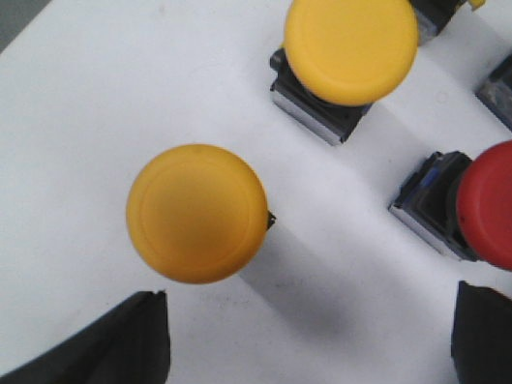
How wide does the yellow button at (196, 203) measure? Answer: Close to 3.8 centimetres.
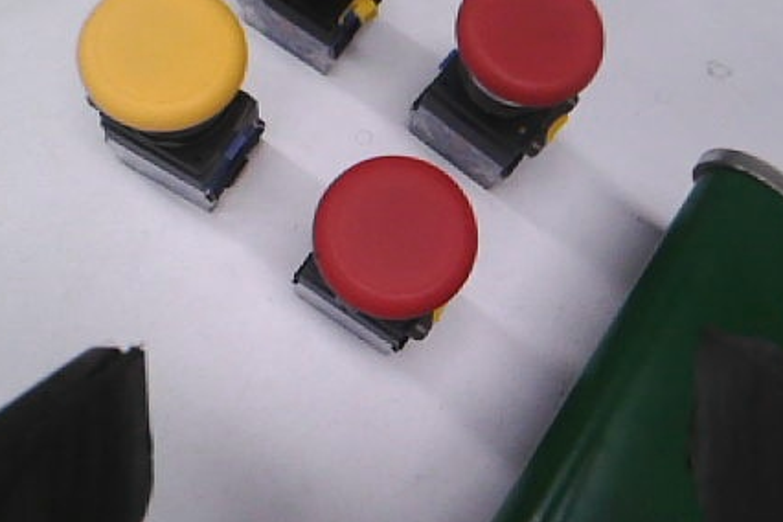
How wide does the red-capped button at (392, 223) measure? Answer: Close to 3.8 centimetres.
